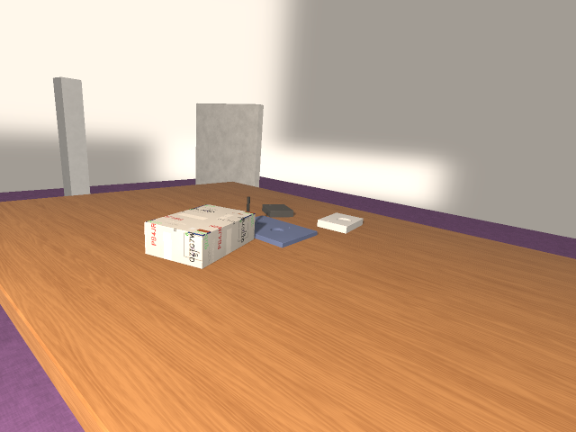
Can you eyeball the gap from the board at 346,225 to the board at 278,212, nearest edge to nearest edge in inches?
3.2
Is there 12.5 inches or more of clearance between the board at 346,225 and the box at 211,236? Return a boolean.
false
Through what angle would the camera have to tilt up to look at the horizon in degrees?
15
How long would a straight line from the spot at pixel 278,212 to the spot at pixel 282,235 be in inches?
6.4
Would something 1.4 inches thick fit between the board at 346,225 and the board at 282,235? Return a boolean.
true
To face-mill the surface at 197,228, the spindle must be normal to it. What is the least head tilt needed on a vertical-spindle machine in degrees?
0
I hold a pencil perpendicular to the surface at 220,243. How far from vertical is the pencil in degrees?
90
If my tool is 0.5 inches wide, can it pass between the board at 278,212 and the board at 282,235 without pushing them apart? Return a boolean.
true
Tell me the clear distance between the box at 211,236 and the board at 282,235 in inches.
0.3
